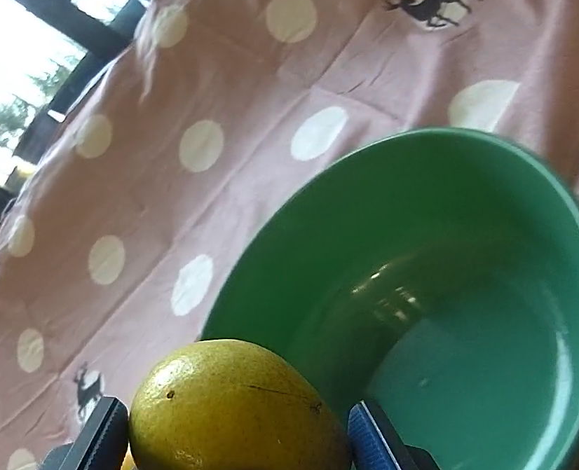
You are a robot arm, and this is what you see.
Prompt: Is the spot at pixel (446,290) or is the spot at pixel (59,414) the farther one from the camera? Tell me briefly.
Response: Looks like the spot at pixel (59,414).

Prompt: If I'm looking through this camera, how far away is the spot at pixel (10,192)? A rough figure will do. Answer in a sentence.
Response: I'd say 111 cm.

Prompt: If I'm looking through this camera, how far away is the spot at pixel (416,169)? A rough figure will do. Tell me briefly.
Response: Close to 21 cm.

Prompt: What's the range from the camera to the spot at pixel (353,188)? A rough figure will do. Tell me briefly.
Response: Roughly 23 cm from the viewpoint.

Prompt: The spot at pixel (272,375) or the spot at pixel (170,199): which one is farther away from the camera? Tell me briefly.
Response: Looks like the spot at pixel (170,199).

